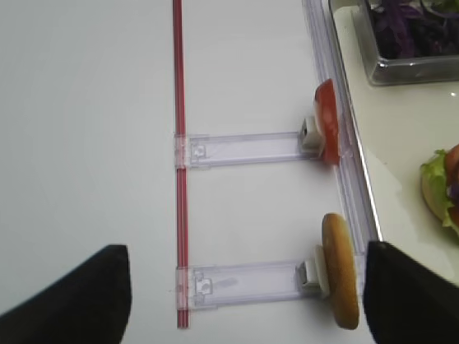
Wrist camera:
gripper axis vs the tomato slice located at (x=325, y=96): inside 42 mm?
=> nope
Find the distance between the tomato slice located at (x=325, y=96) and the camera. (in millimetres) A rough figure will do.
=> 386 mm
